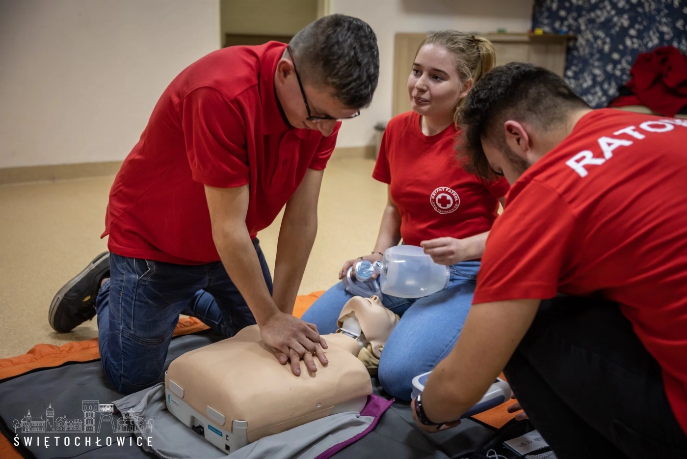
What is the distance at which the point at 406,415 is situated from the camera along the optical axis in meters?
1.54

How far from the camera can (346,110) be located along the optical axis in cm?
124

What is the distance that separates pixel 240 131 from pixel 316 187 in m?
0.41

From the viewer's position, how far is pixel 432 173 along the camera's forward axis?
5.87 feet

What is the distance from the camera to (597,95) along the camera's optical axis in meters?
5.77

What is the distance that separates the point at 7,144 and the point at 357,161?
9.63 ft

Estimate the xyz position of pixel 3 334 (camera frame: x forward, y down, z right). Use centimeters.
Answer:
(204, 38, -122)

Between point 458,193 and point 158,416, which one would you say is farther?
point 458,193

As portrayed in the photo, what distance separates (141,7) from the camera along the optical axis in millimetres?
4324

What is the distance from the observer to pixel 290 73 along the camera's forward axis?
1244mm

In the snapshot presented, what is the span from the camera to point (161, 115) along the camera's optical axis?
55.0 inches

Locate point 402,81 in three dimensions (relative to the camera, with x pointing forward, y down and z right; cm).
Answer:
(548, -143, 57)

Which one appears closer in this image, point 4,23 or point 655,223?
point 655,223

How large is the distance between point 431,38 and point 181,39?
3247 millimetres

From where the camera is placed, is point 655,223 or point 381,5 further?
point 381,5

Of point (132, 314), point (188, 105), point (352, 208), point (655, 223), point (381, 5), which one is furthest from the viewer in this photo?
point (381, 5)

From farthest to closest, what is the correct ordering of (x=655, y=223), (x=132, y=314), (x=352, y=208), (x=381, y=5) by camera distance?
1. (x=381, y=5)
2. (x=352, y=208)
3. (x=132, y=314)
4. (x=655, y=223)

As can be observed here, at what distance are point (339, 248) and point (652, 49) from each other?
392 cm

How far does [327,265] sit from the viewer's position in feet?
9.22

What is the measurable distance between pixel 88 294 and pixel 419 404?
131 cm

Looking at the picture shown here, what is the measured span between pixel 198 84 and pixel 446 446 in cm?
105

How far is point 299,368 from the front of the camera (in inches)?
53.4

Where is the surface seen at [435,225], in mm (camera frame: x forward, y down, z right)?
(1801, -12, 294)
